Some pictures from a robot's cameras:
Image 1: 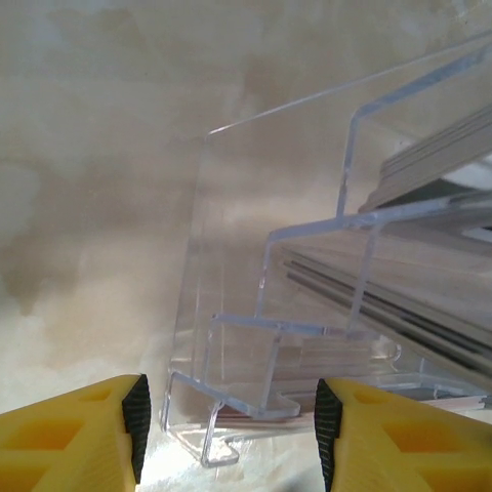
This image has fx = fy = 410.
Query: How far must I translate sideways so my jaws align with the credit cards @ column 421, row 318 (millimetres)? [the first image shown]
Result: 30 mm right
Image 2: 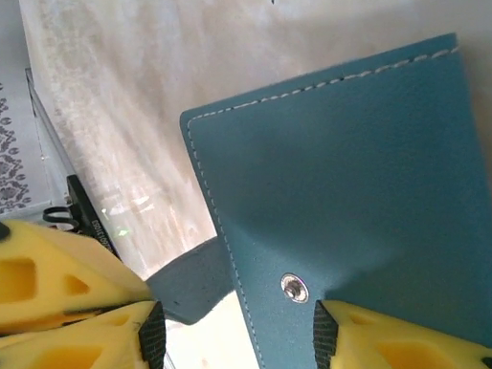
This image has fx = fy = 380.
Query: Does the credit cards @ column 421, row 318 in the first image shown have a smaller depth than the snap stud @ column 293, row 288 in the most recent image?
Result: yes
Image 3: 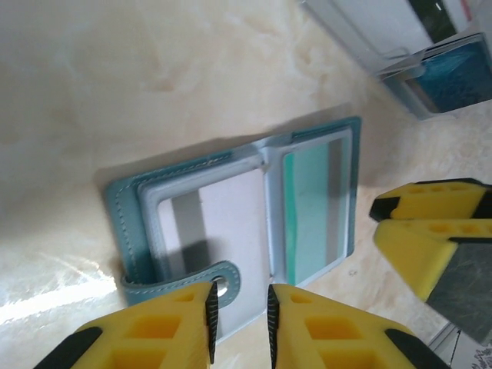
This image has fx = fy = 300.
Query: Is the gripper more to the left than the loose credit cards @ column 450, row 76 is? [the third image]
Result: yes
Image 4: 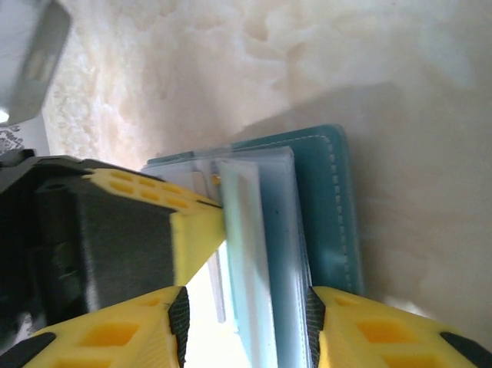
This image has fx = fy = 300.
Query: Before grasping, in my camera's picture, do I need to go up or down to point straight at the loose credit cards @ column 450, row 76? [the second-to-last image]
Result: up
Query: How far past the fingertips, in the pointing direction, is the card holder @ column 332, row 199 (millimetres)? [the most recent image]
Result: around 15 mm
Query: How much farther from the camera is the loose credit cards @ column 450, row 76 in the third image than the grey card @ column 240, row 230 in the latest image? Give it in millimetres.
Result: 71 mm
